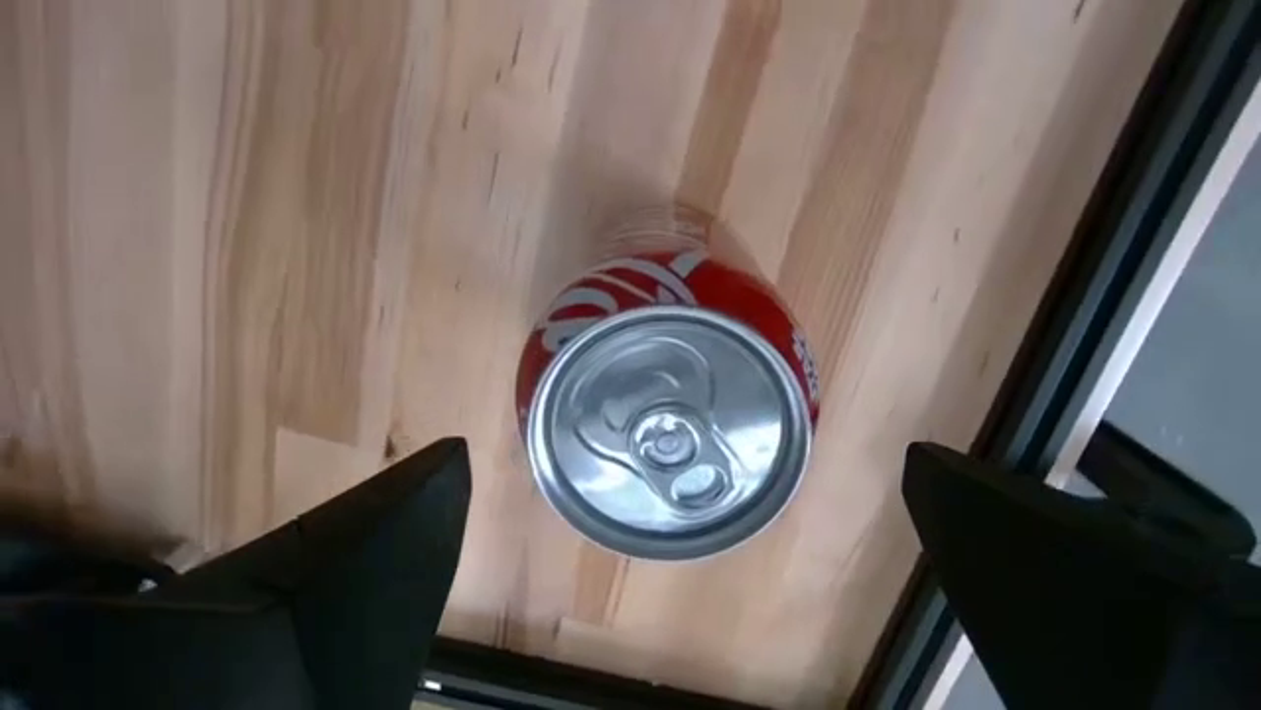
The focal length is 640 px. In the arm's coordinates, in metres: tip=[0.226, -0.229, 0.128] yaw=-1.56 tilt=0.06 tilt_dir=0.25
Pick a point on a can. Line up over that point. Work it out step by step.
Can: pixel (666, 377)
Going straight down, the gripper lands at: (700, 436)
Error right in the picture ~ -0.006 m
Error up in the picture ~ 0.011 m
Picture right, in the arm's axes = (cos(yaw), sin(yaw)) = (cos(-1.56), sin(-1.56)) = (0.011, -1.000)
Picture up, in the arm's axes = (-sin(yaw), cos(yaw)) = (1.000, 0.011)
Move = error right * picture right + error up * picture up = -0.006 * (0.011, -1.000) + 0.011 * (1.000, 0.011) = (0.011, 0.006) m
Target = tip + move = (0.226, -0.229) + (0.011, 0.006) = (0.237, -0.223) m
Length of the move = sqrt(0.011**2 + 0.006**2) = 0.013 m
Lined up before moving (within 0.02 m)? 0.013 < 0.02, so yes
